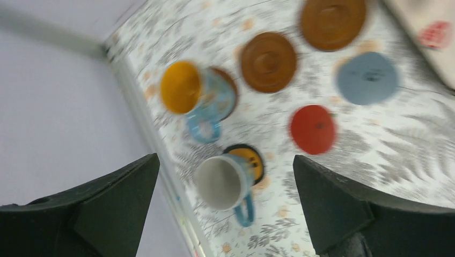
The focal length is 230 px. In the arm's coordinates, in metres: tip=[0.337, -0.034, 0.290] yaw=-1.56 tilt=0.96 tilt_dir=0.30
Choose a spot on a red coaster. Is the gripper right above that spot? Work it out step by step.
Red coaster: at (312, 126)
Spot straight below the gripper: (286, 146)
Error right in the image: about 0.042 m
Error up in the image: about 0.037 m
Image right, in the arm's axes = (cos(yaw), sin(yaw)) = (cos(-1.56), sin(-1.56)) = (0.011, -1.000)
Image up, in the arm's axes = (-sin(yaw), cos(yaw)) = (1.000, 0.011)
Move = error right * image right + error up * image up = 0.042 * (0.011, -1.000) + 0.037 * (1.000, 0.011) = (0.037, -0.042) m
Target = tip + move = (0.337, -0.034) + (0.037, -0.042) = (0.374, -0.076) m
Length of the move = sqrt(0.037^2 + (-0.042)^2) = 0.056 m
Lined up (within 0.02 m)? 0.056 >= 0.02, so no
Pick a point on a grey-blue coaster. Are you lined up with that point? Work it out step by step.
Grey-blue coaster: at (367, 76)
Spot straight below the gripper: (286, 146)
Error right in the image: about 0.126 m
Error up in the image: about 0.114 m
Image right, in the arm's axes = (cos(yaw), sin(yaw)) = (cos(-1.56), sin(-1.56)) = (0.011, -1.000)
Image up, in the arm's axes = (-sin(yaw), cos(yaw)) = (1.000, 0.011)
Move = error right * image right + error up * image up = 0.126 * (0.011, -1.000) + 0.114 * (1.000, 0.011) = (0.115, -0.125) m
Target = tip + move = (0.337, -0.034) + (0.115, -0.125) = (0.452, -0.159) m
Length of the move = sqrt(0.115^2 + (-0.125)^2) = 0.170 m
Lined up (within 0.02 m)? 0.170 >= 0.02, so no
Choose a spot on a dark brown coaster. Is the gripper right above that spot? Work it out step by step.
Dark brown coaster: at (269, 56)
Spot straight below the gripper: (286, 146)
Error right in the image: about -0.027 m
Error up in the image: about 0.162 m
Image right, in the arm's axes = (cos(yaw), sin(yaw)) = (cos(-1.56), sin(-1.56)) = (0.011, -1.000)
Image up, in the arm's axes = (-sin(yaw), cos(yaw)) = (1.000, 0.011)
Move = error right * image right + error up * image up = -0.027 * (0.011, -1.000) + 0.162 * (1.000, 0.011) = (0.162, 0.029) m
Target = tip + move = (0.337, -0.034) + (0.162, 0.029) = (0.499, -0.005) m
Length of the move = sqrt(0.162^2 + 0.029^2) = 0.165 m
Lined up (within 0.02 m)? 0.165 >= 0.02, so no
